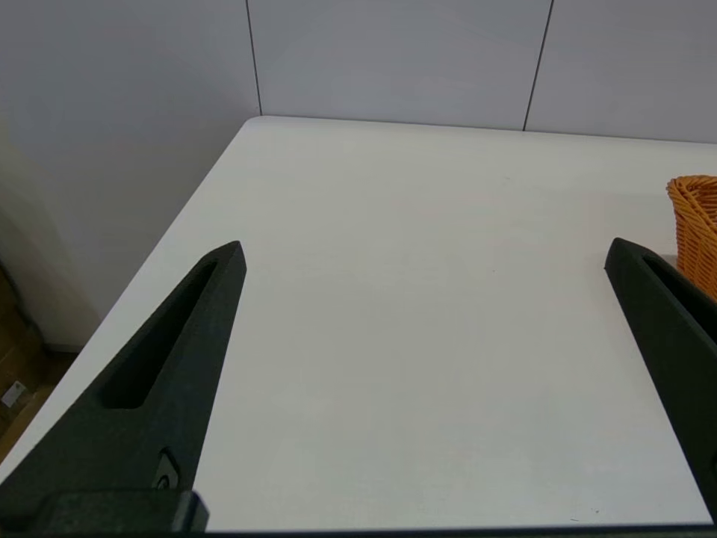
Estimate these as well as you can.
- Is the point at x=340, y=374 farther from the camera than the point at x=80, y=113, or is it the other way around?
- the point at x=80, y=113
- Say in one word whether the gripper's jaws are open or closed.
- Open
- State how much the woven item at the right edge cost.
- Can't tell from the photo.
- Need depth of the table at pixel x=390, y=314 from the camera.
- The table at pixel x=390, y=314 sits about 41 cm away.
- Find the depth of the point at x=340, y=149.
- Close to 63 cm.
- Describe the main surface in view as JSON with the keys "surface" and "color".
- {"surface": "table", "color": "white"}
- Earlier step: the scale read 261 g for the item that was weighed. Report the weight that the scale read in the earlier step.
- 261 g
